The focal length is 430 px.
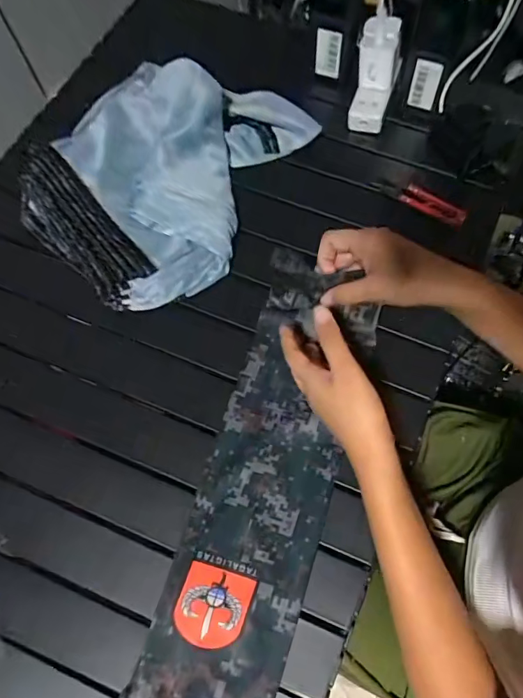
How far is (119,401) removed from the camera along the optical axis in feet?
1.45

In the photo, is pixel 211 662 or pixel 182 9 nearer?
pixel 211 662

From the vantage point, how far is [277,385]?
43.8cm

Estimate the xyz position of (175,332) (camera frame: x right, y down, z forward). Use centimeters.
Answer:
(-8.7, -0.7, 48.1)

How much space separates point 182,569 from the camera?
35.3cm

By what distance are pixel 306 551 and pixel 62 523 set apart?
0.742 feet

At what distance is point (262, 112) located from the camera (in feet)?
1.90

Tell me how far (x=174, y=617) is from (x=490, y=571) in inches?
10.66

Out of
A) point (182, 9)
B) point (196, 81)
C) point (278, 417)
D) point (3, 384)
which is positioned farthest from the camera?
point (182, 9)

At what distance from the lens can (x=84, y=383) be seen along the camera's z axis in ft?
1.49

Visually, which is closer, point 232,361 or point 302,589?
point 302,589

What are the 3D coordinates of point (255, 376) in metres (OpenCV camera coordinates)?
(-0.002, 0.035, 0.444)

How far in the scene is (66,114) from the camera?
25.54 inches

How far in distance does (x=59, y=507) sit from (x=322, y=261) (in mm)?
333

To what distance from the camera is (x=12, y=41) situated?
2.599 feet

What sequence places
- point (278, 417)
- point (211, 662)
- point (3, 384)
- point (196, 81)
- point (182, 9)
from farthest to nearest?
point (182, 9) → point (196, 81) → point (3, 384) → point (278, 417) → point (211, 662)

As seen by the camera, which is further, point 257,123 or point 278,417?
point 257,123

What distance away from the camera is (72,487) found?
0.41 metres

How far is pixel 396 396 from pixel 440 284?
123 millimetres

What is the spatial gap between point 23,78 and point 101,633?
33.49 inches

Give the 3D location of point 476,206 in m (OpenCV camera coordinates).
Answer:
(0.500, -0.305, 1.029)

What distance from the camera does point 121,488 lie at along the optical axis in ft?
1.33

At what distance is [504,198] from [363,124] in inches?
24.02
